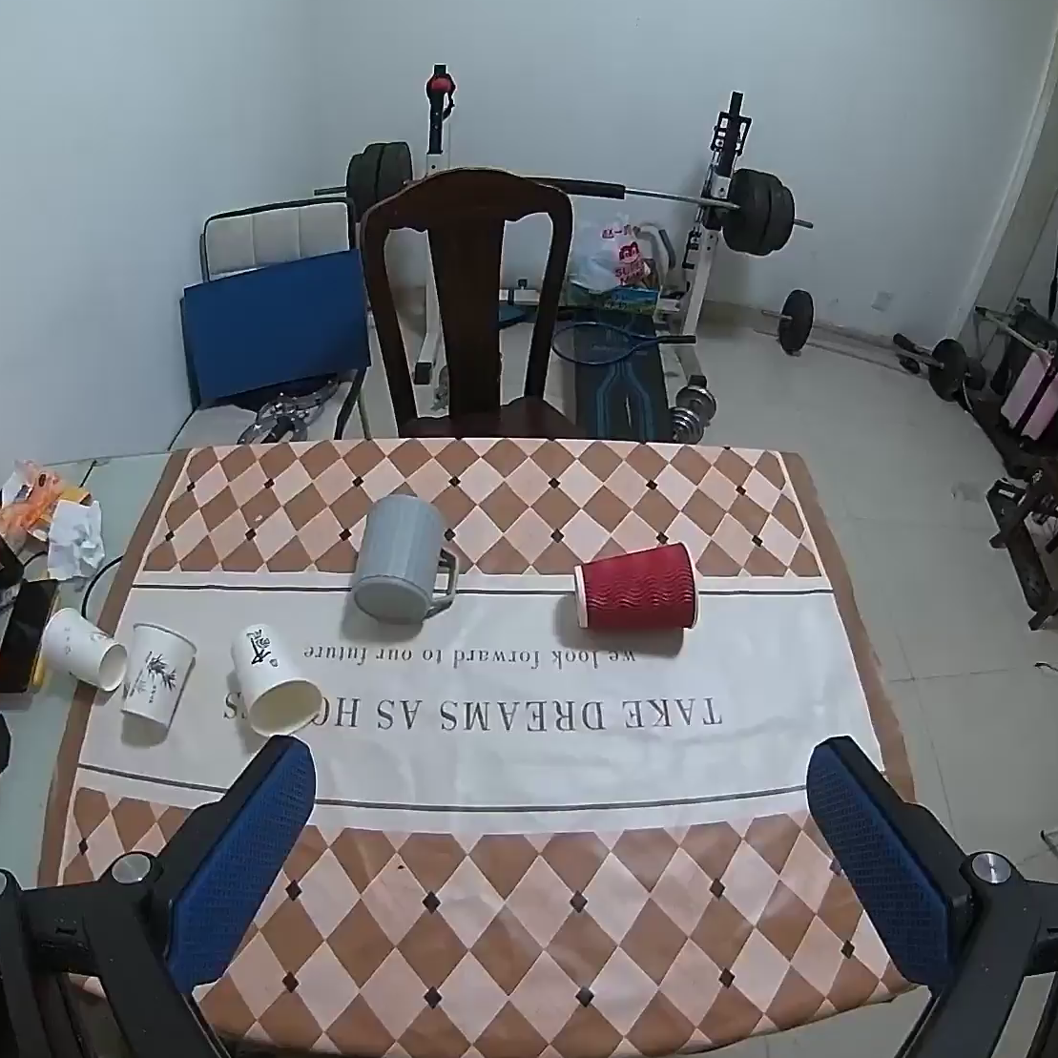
(1) Which arrow key, left or right, moves a cursor on this image from the white paper cup at pixel (160, 658) toward the red ribbed paper cup at pixel (648, 590)?
Solution: right
(2) If the frame were rotated by one half-turn, where would the grey mug sit relative to the red ribbed paper cup at pixel (648, 590), left or right?
Solution: right
(3) From the middle of the image, which direction, right or left, should a sideways sweep go so that it reaches the border having never met the white paper cup at pixel (160, 658)?
Solution: right
